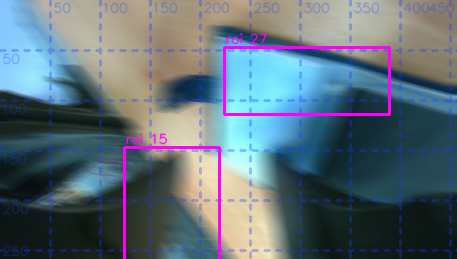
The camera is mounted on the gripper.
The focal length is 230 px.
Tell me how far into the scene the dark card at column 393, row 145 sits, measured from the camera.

Along the camera's viewing axis, the dark card at column 393, row 145 is 3.8 inches out.

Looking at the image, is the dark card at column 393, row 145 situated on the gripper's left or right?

To center on the dark card at column 393, row 145, the arm must translate right.

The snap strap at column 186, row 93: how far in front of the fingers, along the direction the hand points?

Only counting the approach direction, the snap strap at column 186, row 93 is forward of the fingertip plane by 1.7 inches.

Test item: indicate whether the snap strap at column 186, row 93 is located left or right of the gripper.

To bring the tool in line with the snap strap at column 186, row 93, nudge it left.

